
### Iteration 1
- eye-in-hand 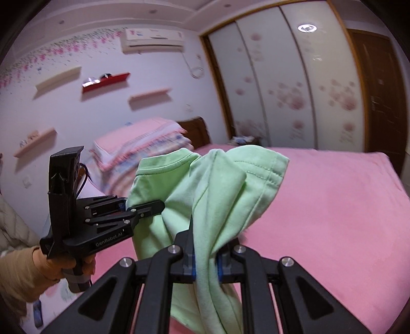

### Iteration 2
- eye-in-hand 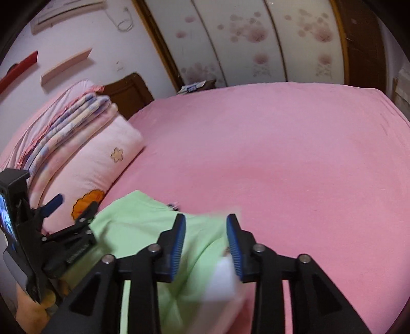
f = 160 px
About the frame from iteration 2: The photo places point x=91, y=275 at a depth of 0.051 m.
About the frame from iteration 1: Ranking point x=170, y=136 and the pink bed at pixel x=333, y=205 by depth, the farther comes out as point x=170, y=136.
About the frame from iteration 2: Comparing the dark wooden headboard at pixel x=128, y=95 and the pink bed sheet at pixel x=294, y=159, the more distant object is the dark wooden headboard.
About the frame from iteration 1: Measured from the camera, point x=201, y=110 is 2.047 m away.
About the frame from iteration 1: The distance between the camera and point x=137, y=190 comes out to 0.163 m.
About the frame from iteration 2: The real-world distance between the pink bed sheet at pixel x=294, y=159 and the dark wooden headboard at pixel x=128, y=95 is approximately 1.386 m.
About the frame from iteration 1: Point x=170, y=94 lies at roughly 1.673 m from the camera.
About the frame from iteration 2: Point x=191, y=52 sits 1.399 m from the camera.
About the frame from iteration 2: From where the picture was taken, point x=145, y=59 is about 1.320 m away.
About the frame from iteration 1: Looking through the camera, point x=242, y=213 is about 0.088 m away.
